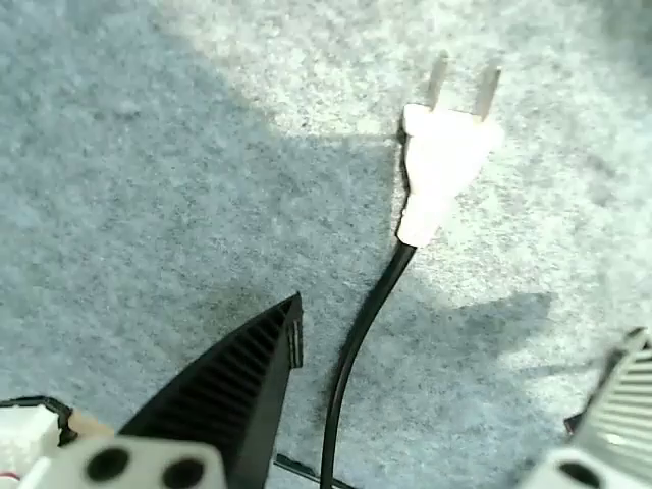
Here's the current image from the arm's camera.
Input: How long would a straight line from the spot at pixel (56, 423) to the loose plug at (445, 154) be? [meters] Tell me briefly.
Output: It's about 0.221 m.
Input: How long would a straight line from the spot at pixel (619, 300) to the spot at pixel (200, 109) be? [meters] Tell me briefly.
Output: It's about 0.138 m.
Input: How long would a straight line from the spot at pixel (395, 302) to the spot at pixel (215, 260) be? [meters] Tell me briefly.
Output: It's about 0.063 m.
Input: How long would a straight line from the spot at pixel (490, 314) to the spot at pixel (467, 172) be? [meters] Tell me briefly.
Output: It's about 0.053 m.
